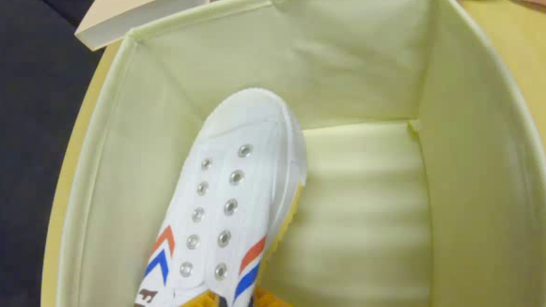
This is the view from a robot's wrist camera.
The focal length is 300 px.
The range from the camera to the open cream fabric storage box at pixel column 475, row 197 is 13 cm.
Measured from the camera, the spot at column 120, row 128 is 14 cm away.
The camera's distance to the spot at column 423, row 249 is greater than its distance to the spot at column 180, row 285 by 7 cm.
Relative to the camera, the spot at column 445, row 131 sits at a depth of 16 cm.
